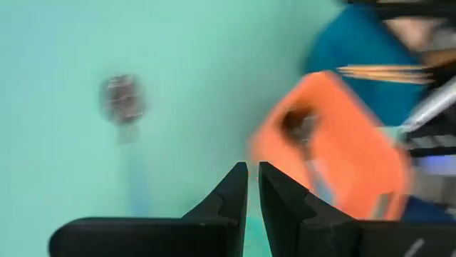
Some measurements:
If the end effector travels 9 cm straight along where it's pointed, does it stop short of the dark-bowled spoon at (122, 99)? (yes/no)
Yes

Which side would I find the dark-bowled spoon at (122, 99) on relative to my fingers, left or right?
Left

